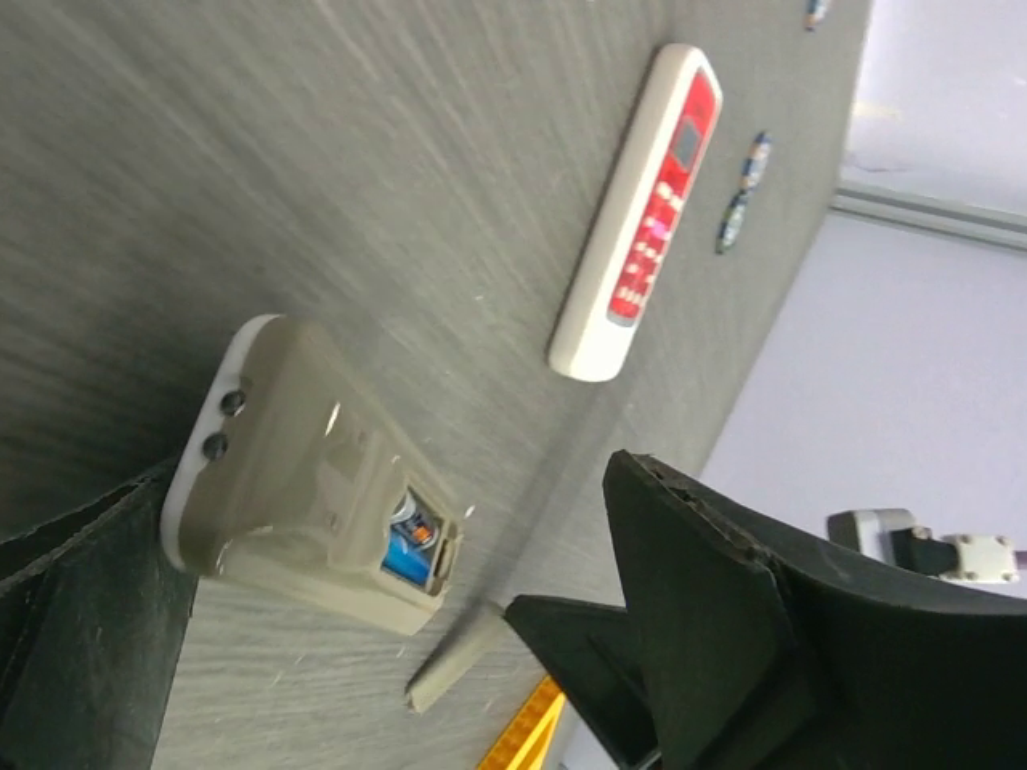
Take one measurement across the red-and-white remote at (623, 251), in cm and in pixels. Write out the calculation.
Physical span ≈ 13.1 cm
Edges: (575, 377), (700, 53)
Span in pixels = √((700 - 575)² + (377 - 53)²) = 347 px
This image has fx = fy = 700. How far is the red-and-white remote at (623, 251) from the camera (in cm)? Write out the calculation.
Depth = focal length · physical span / span in pixels = 700 · 13.1 / 347 = 26.4 cm
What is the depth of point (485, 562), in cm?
31.4
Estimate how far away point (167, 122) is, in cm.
11.7
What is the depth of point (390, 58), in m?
0.153
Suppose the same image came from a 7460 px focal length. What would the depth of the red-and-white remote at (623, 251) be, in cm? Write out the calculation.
Depth = focal length · physical span / span in pixels = 7460 · 13.1 / 347 = 281.6 cm
